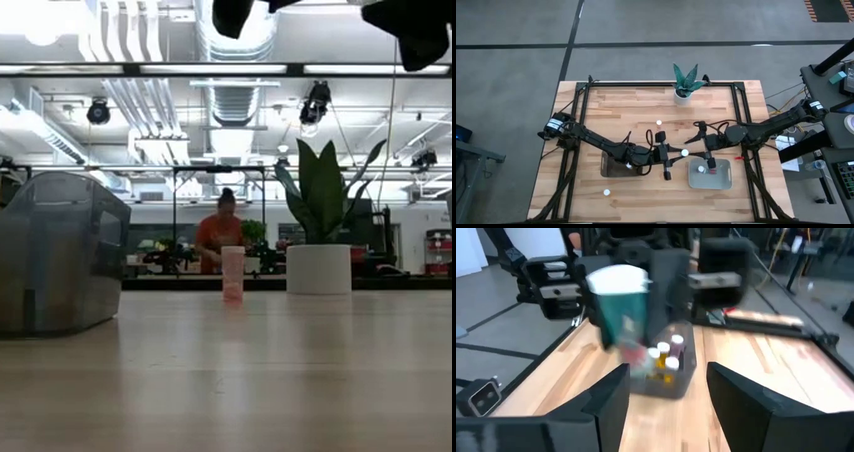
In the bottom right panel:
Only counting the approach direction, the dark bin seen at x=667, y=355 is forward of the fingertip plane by 293 mm.
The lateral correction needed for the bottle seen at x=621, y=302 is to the left.
